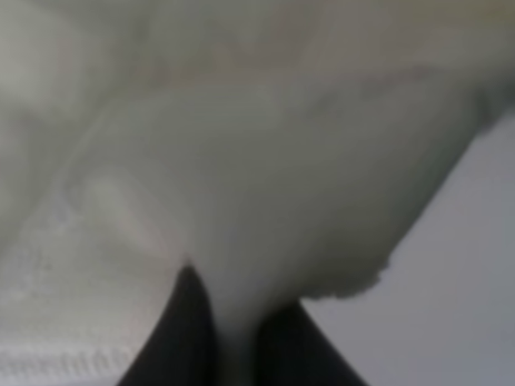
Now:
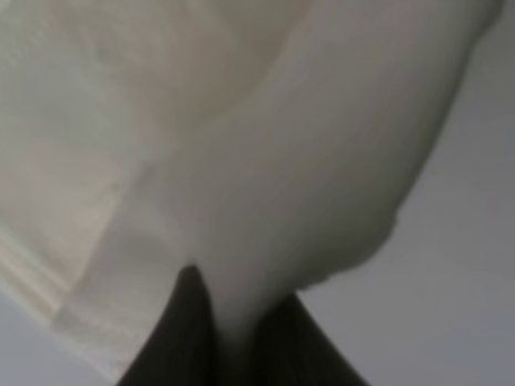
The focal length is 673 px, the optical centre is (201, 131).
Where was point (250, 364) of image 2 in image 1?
on the gripper
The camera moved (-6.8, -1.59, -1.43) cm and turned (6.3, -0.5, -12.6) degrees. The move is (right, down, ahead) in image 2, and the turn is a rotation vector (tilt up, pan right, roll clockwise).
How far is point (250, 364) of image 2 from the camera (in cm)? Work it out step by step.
Match in image 1: it moves with the camera, so can't triangulate
Depth by eye ≈ 9.8 cm
